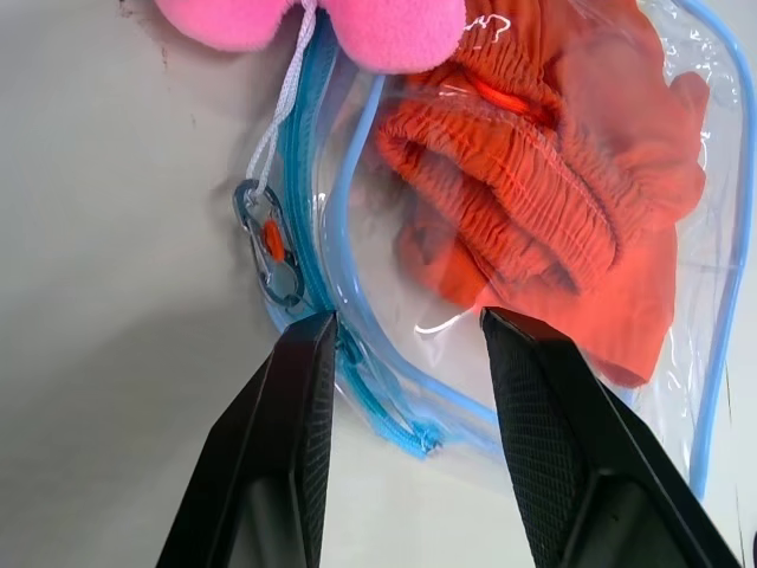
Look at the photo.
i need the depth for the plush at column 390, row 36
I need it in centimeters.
about 10.2 centimeters
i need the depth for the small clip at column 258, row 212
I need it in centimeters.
about 11.9 centimeters
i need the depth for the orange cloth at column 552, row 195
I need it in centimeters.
about 12.7 centimeters
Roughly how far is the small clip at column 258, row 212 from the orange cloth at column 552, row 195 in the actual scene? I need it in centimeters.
about 7.9 centimeters
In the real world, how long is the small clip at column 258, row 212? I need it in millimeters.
about 34 millimeters
